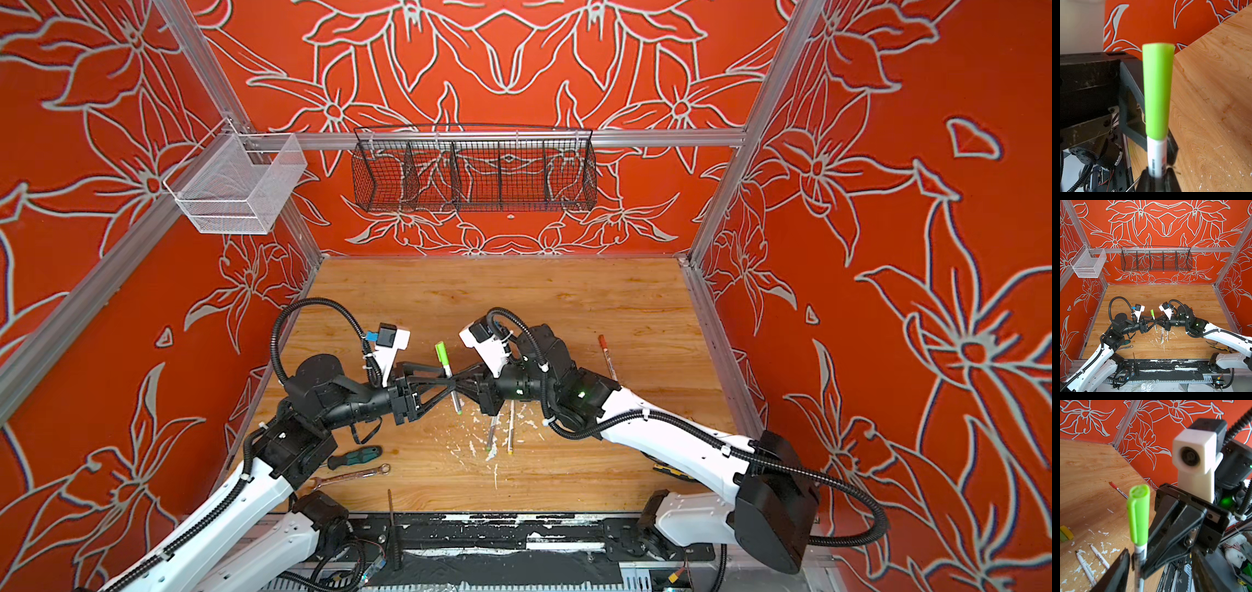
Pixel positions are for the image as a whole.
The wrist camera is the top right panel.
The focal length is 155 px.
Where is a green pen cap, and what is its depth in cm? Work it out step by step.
Position in the image: (1158, 91)
Edge pixels: (1158, 43), (1158, 139)
Apparent size = 139 - 43 = 96 px
Real size ≈ 3.9 cm
Distance = focal length * real size / apparent size = 155 * 3.9 / 96 = 6.3 cm
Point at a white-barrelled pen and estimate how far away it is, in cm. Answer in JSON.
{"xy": [1157, 160], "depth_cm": 7.8}
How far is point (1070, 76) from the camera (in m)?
0.11
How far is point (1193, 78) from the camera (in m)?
0.50
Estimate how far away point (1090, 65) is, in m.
0.11
